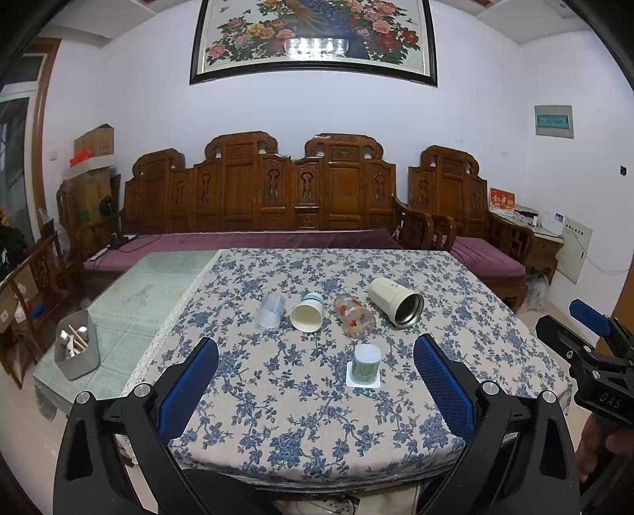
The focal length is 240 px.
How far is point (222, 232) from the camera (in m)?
1.55
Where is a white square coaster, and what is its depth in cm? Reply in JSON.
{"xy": [350, 382], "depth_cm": 40.2}
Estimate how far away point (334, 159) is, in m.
1.49
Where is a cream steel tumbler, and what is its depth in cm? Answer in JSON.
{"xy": [395, 302], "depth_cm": 51.2}
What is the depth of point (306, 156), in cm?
149.4
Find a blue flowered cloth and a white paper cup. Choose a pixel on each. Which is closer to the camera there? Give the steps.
Blue flowered cloth: at (301, 420), depth: about 33.0 cm
White paper cup: at (307, 312), depth: about 51.8 cm
Depths: 33.0 < 51.8
Closer: blue flowered cloth
